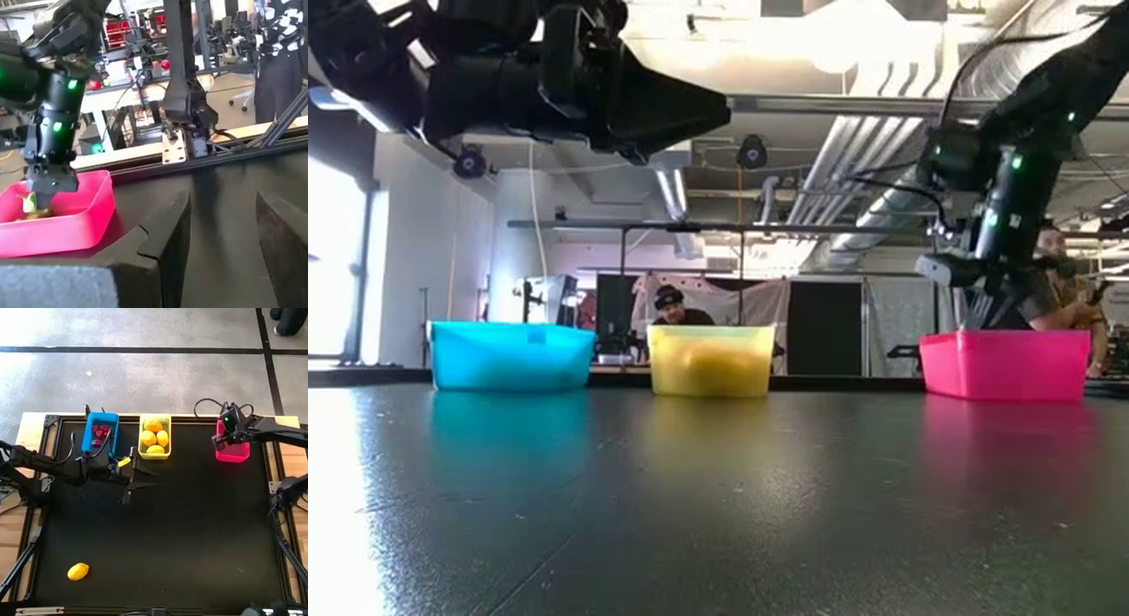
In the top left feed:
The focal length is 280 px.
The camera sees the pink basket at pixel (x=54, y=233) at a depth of 41.3 centimeters.
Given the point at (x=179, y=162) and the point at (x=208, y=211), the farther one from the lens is the point at (x=179, y=162).
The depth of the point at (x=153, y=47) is 161.0 centimeters.
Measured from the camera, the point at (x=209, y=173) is 53.9 centimeters away.
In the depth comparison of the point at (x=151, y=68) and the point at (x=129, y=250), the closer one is the point at (x=129, y=250).
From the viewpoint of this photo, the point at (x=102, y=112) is 165.8 centimeters away.
